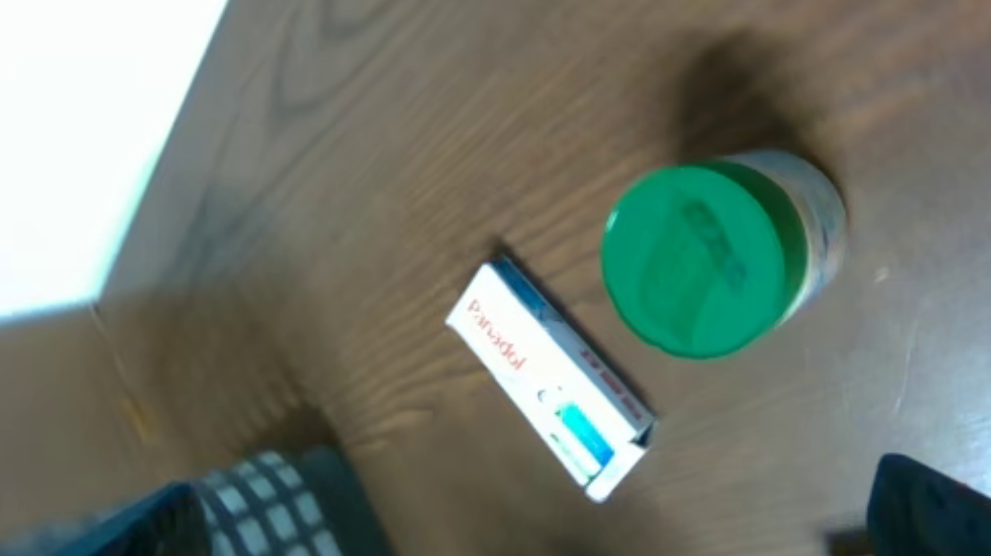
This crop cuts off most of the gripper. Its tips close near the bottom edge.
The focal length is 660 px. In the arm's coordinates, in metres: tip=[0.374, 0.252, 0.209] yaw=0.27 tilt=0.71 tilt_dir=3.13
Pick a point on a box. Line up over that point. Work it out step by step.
Box: at (591, 419)
Spot straight below the gripper: (879, 275)
Offset right in the image ≈ -0.115 m
Offset up in the image ≈ -0.087 m
Image right, in the arm's axes = (cos(yaw), sin(yaw)) = (cos(0.27), sin(0.27)) = (0.964, 0.267)
Image up, in the arm's axes = (-sin(yaw), cos(yaw)) = (-0.267, 0.964)
Move = offset right × image right + offset up × image up = -0.115 × (0.964, 0.267) + (-0.087) × (-0.267, 0.964) = (-0.088, -0.115) m
Goal = tip + move = (0.374, 0.252) + (-0.088, -0.115) = (0.286, 0.137) m
Length of the move = √((-0.088)² + (-0.115)²) = 0.145 m
Already lined up (within 0.02 m)? 0.145 ≥ 0.02, so no
